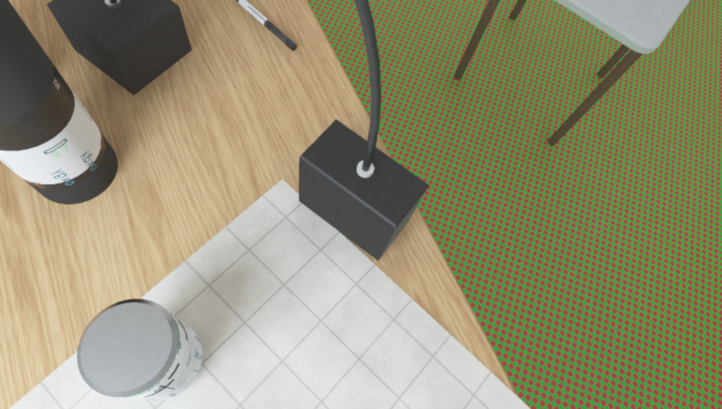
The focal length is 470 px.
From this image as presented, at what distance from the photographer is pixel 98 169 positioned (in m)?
0.491

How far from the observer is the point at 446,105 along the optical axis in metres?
1.534

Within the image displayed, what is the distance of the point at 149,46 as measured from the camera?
543 millimetres

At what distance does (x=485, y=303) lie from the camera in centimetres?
127.6

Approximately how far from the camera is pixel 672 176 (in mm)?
1531

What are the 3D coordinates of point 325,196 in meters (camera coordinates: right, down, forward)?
(-0.036, -0.008, 0.480)

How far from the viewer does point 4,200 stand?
50.2cm

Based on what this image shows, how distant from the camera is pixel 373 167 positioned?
446 millimetres

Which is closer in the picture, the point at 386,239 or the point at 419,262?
the point at 386,239

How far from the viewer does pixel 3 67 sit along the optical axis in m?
0.338

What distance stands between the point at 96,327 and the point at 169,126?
0.915ft

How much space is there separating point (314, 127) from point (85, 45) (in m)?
0.281

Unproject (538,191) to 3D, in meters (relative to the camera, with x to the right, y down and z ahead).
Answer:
(0.550, -0.041, 1.444)

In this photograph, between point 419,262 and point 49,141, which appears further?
point 419,262

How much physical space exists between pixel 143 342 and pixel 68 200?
0.231m

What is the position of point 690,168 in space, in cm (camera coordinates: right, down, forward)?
(109.9, -12.1, 155.4)

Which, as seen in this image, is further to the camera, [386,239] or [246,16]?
[246,16]

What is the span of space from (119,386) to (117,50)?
35.4cm

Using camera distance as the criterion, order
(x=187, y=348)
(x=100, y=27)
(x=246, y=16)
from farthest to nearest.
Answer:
(x=246, y=16) > (x=100, y=27) > (x=187, y=348)

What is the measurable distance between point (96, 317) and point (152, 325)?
0.044 m

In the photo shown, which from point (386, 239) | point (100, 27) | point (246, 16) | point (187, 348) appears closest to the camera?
point (187, 348)

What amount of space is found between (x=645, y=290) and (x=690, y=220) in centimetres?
31.3

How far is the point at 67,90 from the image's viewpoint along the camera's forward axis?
419mm
